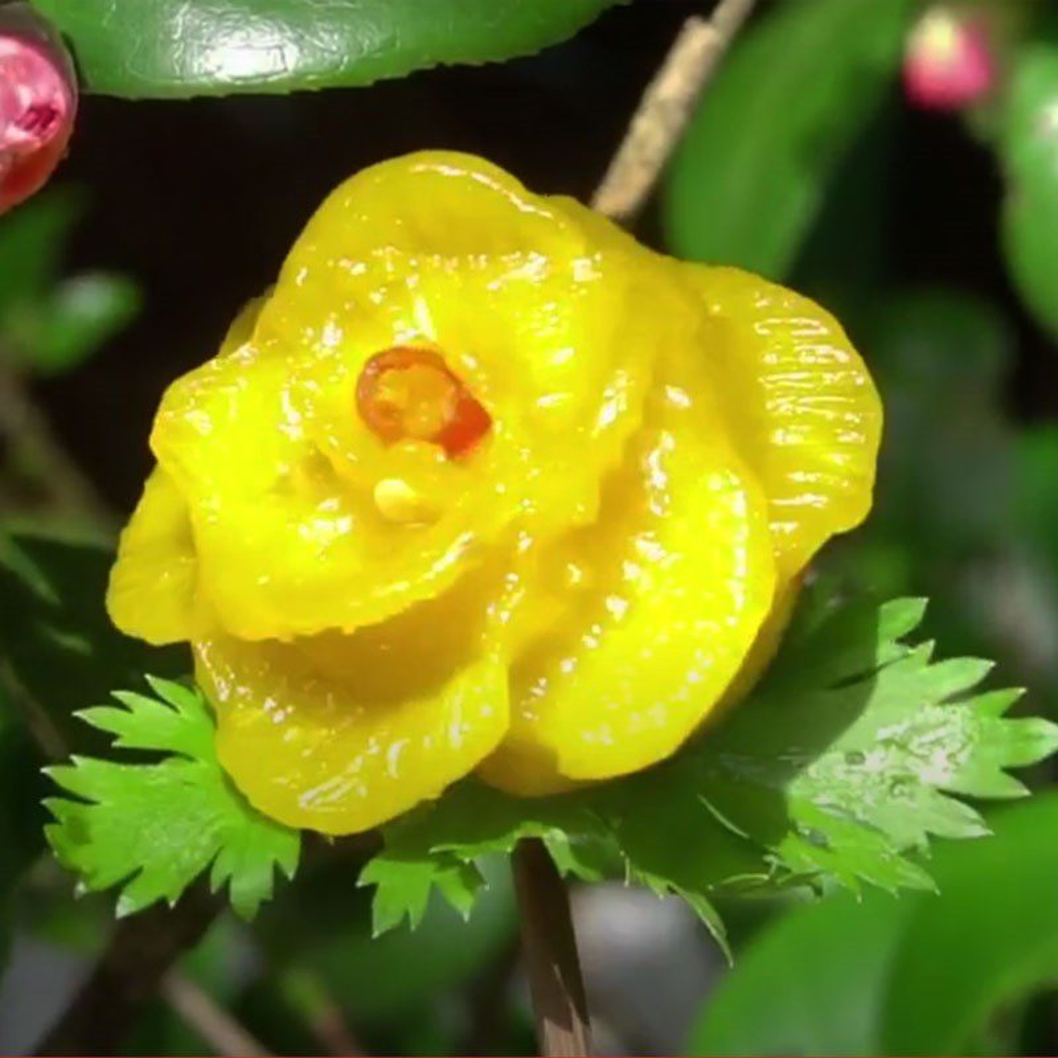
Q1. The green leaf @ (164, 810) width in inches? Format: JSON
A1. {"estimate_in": 0.8}

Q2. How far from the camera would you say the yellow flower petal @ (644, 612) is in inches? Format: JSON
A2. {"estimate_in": 10.0}

